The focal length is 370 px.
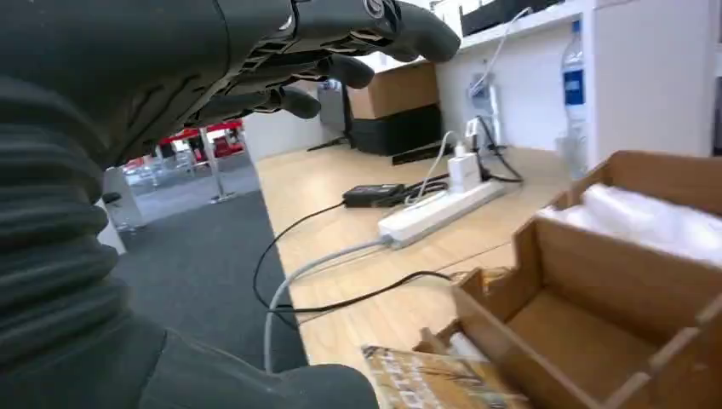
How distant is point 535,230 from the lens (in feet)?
0.759

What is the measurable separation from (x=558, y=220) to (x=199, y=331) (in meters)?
1.913

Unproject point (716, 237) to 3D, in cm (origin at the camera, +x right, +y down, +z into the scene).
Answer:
(16.2, 1.4, 16.7)

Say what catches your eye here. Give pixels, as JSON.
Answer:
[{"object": "power strip", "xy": [438, 213]}]

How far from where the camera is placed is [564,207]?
235 millimetres

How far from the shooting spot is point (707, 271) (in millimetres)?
148

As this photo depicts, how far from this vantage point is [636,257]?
173 millimetres

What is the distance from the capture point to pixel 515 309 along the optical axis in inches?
9.54

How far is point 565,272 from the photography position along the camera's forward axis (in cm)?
22.1

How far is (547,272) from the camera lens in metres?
0.236

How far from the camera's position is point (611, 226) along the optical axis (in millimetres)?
207

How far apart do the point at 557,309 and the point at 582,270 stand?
0.119ft

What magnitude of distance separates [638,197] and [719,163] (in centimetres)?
4.4

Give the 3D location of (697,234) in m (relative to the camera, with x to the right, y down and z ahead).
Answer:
(0.159, 0.013, 0.173)

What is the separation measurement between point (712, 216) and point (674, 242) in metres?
0.024
